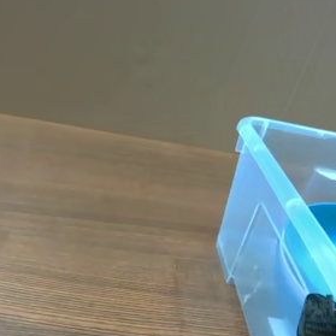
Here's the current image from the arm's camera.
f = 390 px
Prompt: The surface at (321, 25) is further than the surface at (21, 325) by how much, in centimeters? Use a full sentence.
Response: The surface at (321, 25) is farther from the camera than the surface at (21, 325) by 29.7 centimetres.

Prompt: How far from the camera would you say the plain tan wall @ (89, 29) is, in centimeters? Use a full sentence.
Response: The z-distance from the camera to the plain tan wall @ (89, 29) is 54.2 centimetres.

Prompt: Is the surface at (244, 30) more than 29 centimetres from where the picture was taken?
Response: yes

